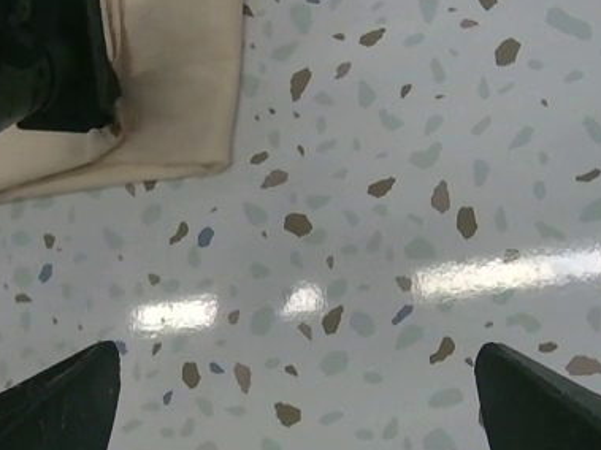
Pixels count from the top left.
| distance from camera to the cloth wrap at (x=172, y=37) | 48.2 centimeters |
| measured depth of the spot at (x=401, y=235) | 40.3 centimeters |
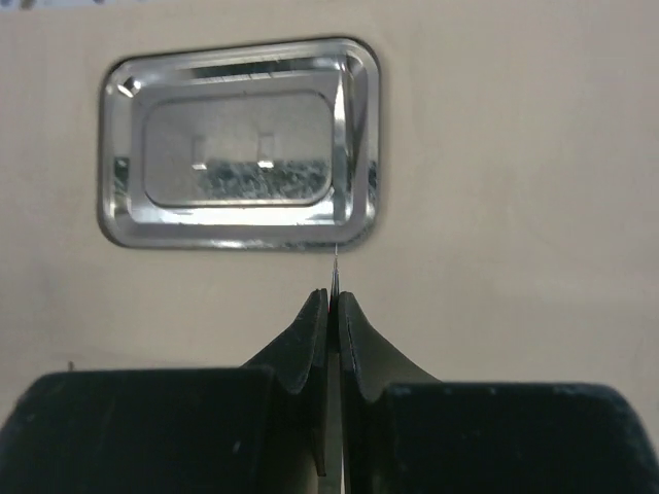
| distance from camera to the spot at (x=79, y=87) | 36.4 centimeters |
| measured depth of the spot at (x=604, y=172) | 27.4 centimeters |
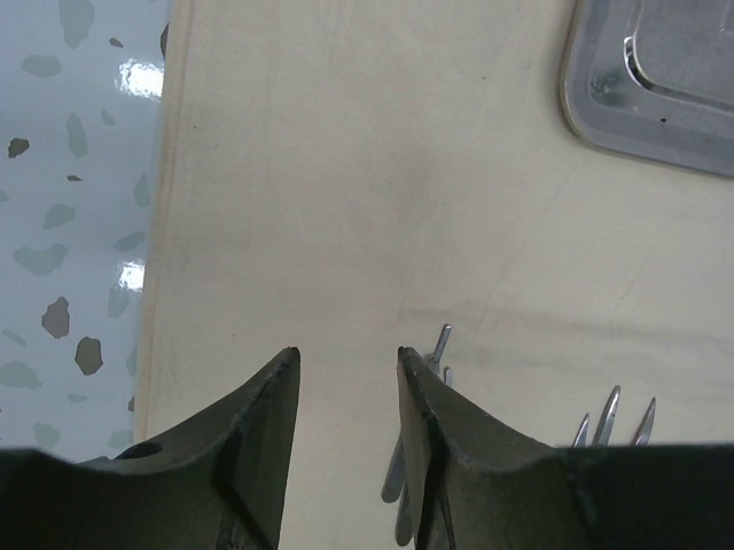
| distance from camera to the tweezers at (x=439, y=343) | 25.0 centimeters |
| measured depth of the tray at (x=598, y=115) | 22.8 centimeters |
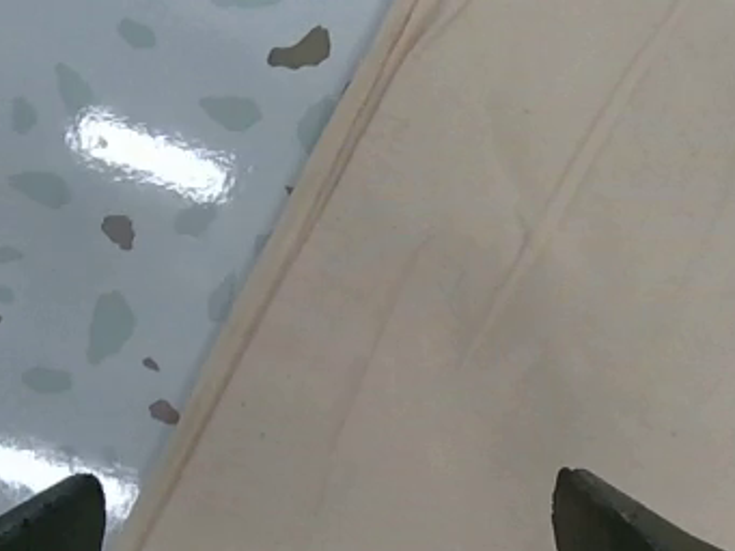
| distance from camera to the spot at (x=136, y=44) | 24.7 centimeters |
| measured depth of the spot at (x=639, y=22) | 26.0 centimeters |
